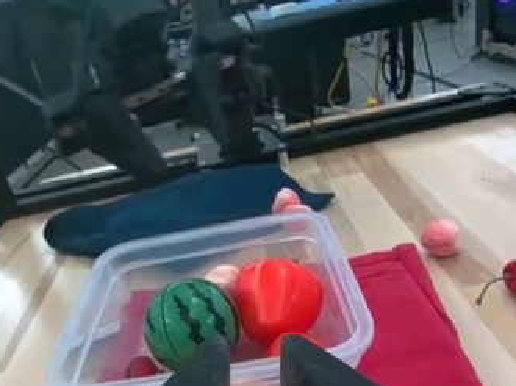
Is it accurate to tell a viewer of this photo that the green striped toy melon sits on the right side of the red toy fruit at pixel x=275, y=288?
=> No
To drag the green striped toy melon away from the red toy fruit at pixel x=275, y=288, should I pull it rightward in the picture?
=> No
